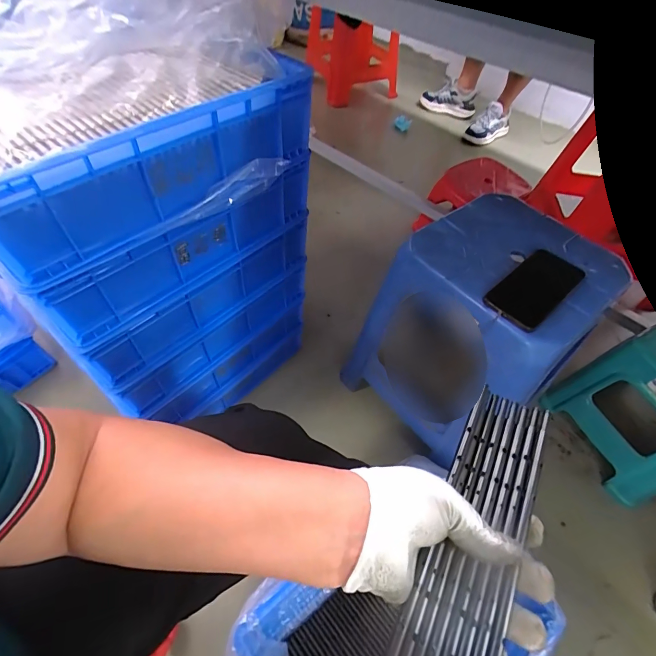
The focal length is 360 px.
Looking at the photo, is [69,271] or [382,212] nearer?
[69,271]

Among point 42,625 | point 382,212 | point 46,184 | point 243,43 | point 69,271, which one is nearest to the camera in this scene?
point 42,625

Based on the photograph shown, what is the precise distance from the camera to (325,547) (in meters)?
0.21

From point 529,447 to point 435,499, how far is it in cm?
10.5

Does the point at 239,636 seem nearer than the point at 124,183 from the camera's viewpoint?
No

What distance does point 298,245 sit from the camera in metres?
0.63

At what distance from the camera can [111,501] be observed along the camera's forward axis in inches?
8.95

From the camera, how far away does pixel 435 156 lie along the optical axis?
159.5 centimetres

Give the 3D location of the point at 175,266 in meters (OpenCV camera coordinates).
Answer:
(-0.200, -0.081, 0.477)

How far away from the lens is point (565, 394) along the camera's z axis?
2.656ft

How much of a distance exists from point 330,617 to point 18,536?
566mm

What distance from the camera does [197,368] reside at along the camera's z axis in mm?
626

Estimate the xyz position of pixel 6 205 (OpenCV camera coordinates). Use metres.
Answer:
(-0.271, -0.103, 0.306)

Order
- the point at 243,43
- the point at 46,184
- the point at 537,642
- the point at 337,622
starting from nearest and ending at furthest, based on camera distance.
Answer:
the point at 537,642 → the point at 46,184 → the point at 243,43 → the point at 337,622

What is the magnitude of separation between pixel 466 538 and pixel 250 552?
0.14 meters

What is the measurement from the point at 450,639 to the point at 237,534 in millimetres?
146

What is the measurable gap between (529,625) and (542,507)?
2.062 ft

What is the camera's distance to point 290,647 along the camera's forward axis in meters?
0.58

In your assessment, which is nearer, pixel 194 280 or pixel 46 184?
pixel 46 184

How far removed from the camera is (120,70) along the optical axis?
419 mm

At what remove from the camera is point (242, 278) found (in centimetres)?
57.5

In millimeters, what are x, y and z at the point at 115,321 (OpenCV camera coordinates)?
(-267, -9, 455)

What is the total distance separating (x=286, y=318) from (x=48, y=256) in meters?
0.46
